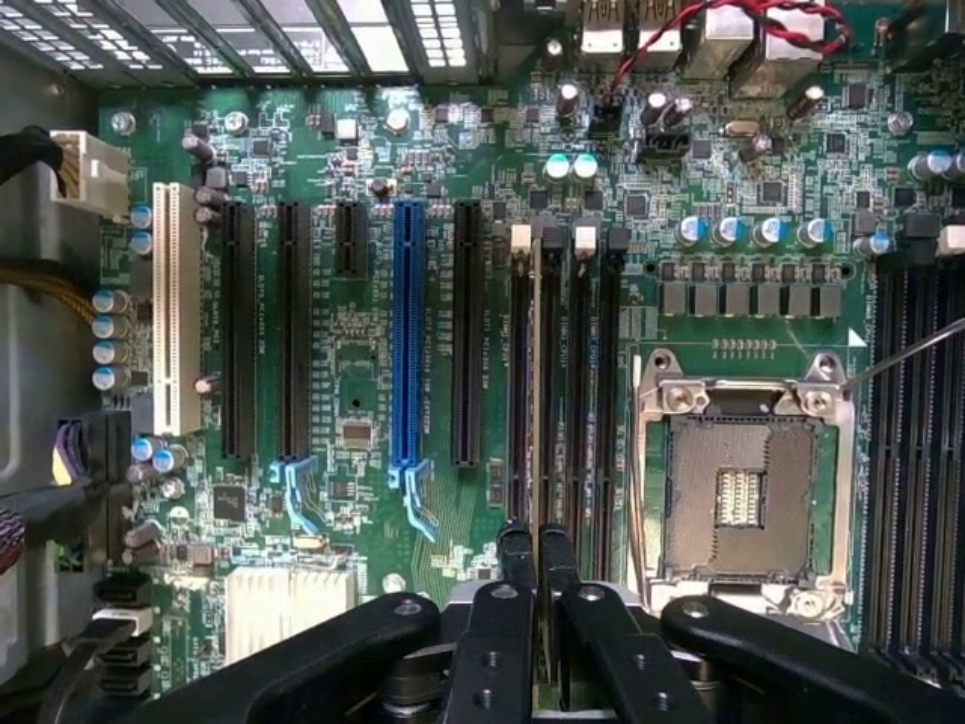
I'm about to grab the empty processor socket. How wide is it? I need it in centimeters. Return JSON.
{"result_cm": 4.8}
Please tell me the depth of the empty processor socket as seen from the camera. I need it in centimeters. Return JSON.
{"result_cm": 20.5}
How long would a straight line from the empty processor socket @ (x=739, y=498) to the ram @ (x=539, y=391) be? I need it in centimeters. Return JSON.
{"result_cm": 8.0}
